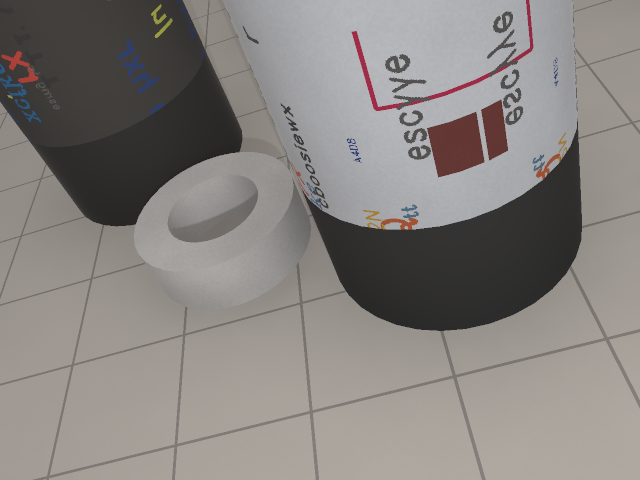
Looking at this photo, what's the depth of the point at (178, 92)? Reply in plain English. The point at (178, 92) has a depth from the camera of 9.5 inches.
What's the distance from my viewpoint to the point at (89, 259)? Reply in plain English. Relative to the camera, the point at (89, 259) sits at a depth of 10.1 inches.
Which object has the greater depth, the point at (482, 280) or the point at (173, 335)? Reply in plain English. Checking the point at (482, 280) against the point at (173, 335), the farther from the camera turns out to be the point at (173, 335).
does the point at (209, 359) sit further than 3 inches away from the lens Yep
